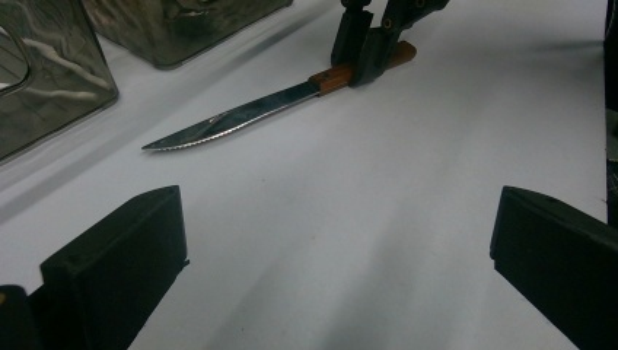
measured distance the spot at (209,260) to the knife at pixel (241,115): 8.9 cm
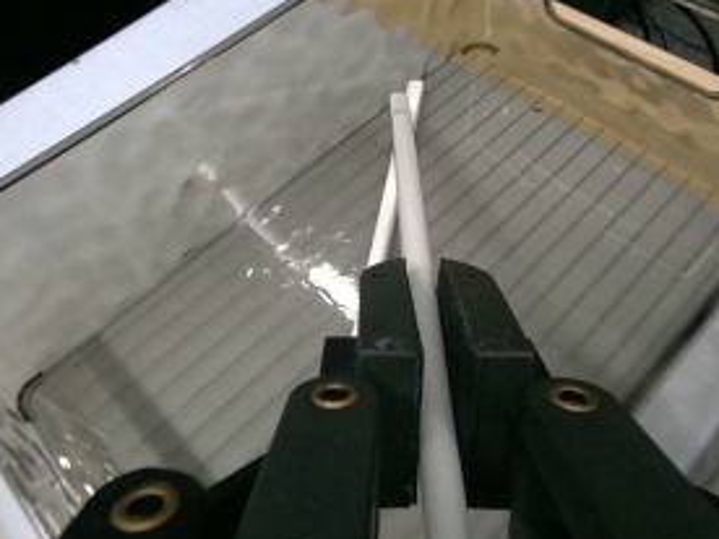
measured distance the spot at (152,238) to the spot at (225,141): 4.4 cm
